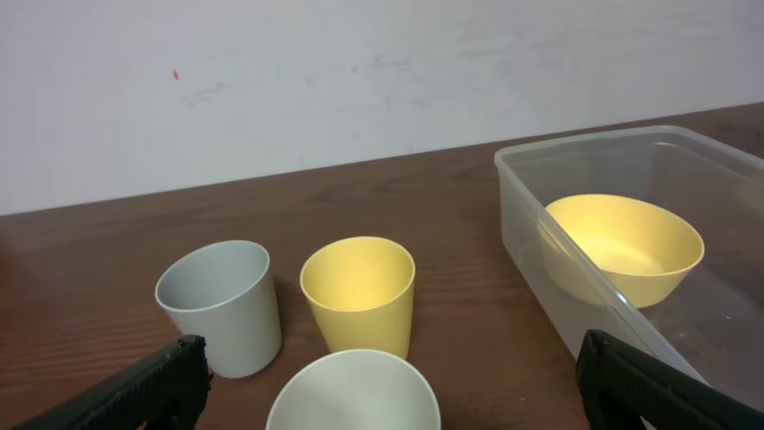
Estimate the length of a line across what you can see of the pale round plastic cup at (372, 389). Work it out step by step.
True size ≈ 7.2 cm
Edge pixels: (282, 389), (431, 389)
Size in pixels = 431 − 282 = 149 px
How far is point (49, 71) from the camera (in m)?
0.484
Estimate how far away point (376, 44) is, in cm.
51.1
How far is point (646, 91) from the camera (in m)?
0.590
